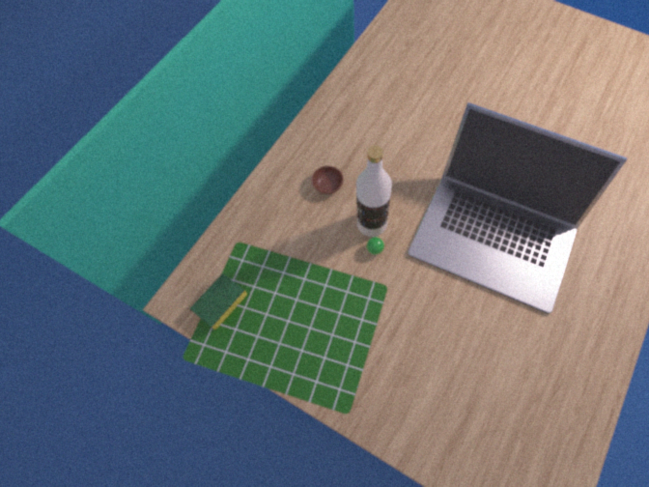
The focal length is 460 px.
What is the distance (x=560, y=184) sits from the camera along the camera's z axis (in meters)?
1.019

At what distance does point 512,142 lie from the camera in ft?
3.309

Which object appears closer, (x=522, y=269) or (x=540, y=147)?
(x=540, y=147)

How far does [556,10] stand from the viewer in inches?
55.10

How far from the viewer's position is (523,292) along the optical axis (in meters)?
1.024

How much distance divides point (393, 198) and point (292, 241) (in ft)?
0.917

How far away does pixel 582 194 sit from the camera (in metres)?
1.010

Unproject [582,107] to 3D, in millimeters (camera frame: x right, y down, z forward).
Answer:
(731, -385, 1239)

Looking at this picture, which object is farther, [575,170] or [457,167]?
[457,167]

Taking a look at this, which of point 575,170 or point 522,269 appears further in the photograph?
point 522,269

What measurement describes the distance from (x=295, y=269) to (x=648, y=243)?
86.7 centimetres

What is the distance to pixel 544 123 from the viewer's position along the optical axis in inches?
48.29

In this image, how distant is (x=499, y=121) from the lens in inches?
38.97

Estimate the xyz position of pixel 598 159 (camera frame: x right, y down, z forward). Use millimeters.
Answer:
(590, -180, 941)

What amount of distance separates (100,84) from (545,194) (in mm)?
2151

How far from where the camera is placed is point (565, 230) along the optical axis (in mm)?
1079

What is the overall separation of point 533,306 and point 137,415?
1387 mm

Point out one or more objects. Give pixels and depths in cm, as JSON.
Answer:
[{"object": "bottle", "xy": [373, 195], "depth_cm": 95.0}, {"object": "bowl", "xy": [327, 180], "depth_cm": 119.7}, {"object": "sponge", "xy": [218, 300], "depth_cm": 105.5}, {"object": "laptop", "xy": [512, 206], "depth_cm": 111.7}]
